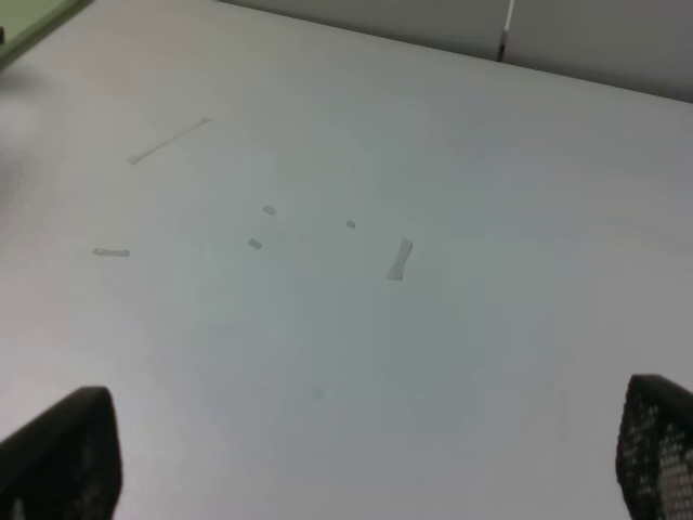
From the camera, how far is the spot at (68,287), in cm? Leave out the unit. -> 46.2
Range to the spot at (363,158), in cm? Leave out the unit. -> 55.6
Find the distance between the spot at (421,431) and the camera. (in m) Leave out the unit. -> 0.391
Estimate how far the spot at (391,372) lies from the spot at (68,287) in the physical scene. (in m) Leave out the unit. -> 0.234
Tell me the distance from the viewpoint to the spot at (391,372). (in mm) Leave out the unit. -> 418
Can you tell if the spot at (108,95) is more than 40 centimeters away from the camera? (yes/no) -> yes
